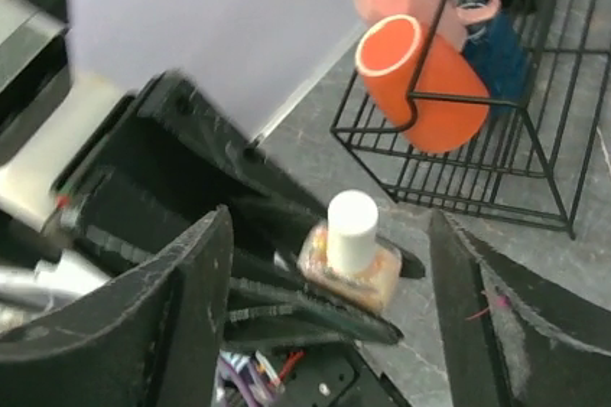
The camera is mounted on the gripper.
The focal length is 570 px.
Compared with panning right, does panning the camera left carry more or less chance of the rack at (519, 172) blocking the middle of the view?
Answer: Less.
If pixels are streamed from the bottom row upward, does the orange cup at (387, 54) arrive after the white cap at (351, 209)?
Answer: Yes.
